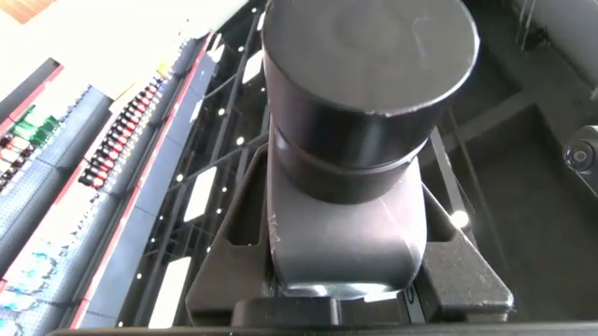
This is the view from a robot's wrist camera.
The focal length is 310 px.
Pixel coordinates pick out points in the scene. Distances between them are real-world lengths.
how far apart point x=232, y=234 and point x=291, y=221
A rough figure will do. ~25 mm
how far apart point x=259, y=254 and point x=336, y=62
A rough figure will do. ~57 mm
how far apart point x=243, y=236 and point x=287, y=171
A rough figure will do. ~29 mm
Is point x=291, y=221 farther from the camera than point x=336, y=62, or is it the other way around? Point x=291, y=221
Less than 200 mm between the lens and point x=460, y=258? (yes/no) Yes
